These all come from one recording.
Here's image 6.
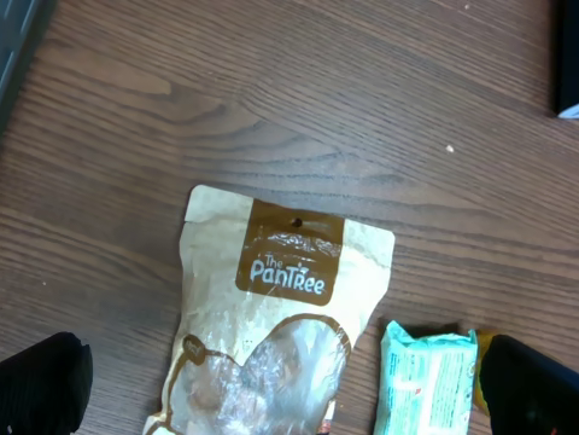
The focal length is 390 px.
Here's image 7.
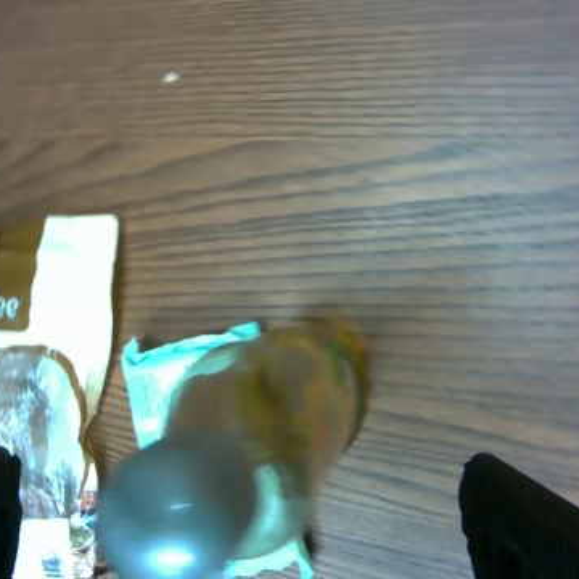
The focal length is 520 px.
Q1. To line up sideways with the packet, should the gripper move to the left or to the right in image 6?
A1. right

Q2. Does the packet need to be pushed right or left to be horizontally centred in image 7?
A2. right

